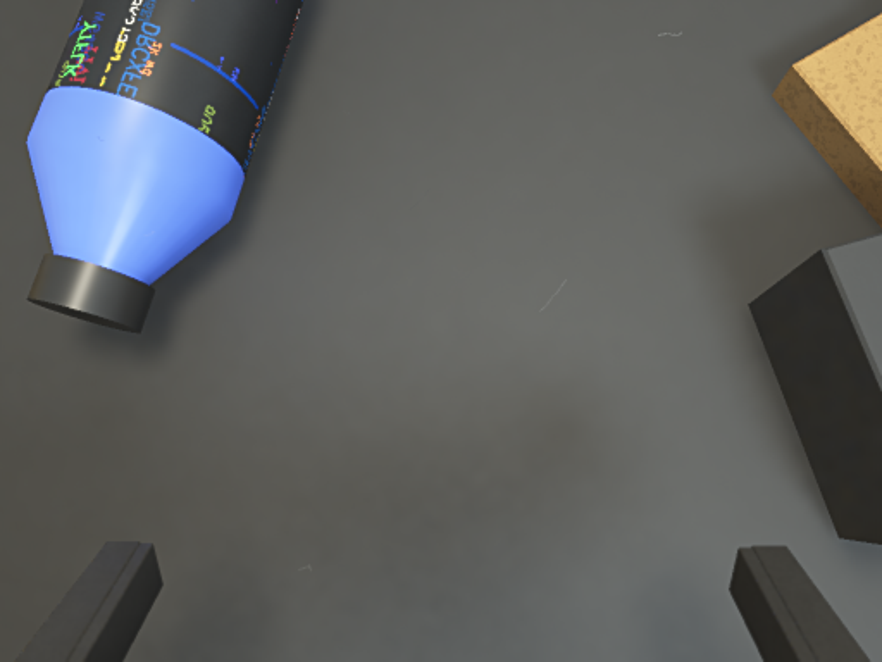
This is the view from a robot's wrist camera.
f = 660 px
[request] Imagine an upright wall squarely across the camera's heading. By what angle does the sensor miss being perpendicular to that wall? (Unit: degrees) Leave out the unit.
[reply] 14
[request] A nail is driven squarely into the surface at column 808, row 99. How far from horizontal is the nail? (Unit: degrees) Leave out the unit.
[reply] 1
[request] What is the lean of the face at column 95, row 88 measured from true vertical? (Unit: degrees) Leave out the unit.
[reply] 88
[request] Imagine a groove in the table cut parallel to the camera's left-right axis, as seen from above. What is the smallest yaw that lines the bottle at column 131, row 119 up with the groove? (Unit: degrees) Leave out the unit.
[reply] 76
